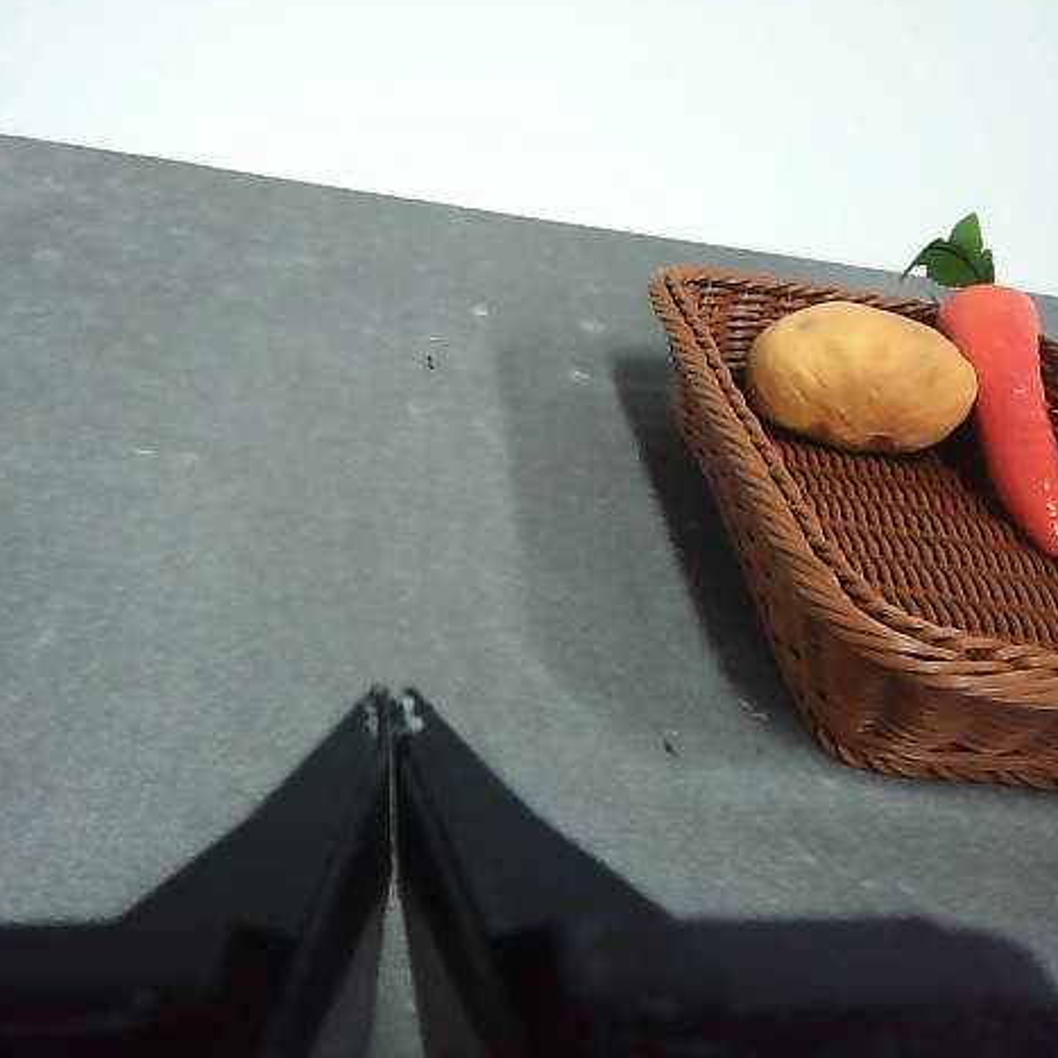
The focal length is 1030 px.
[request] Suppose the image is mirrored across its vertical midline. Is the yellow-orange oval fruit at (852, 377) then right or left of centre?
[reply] Left
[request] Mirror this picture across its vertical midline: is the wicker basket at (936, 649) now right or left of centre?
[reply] Left
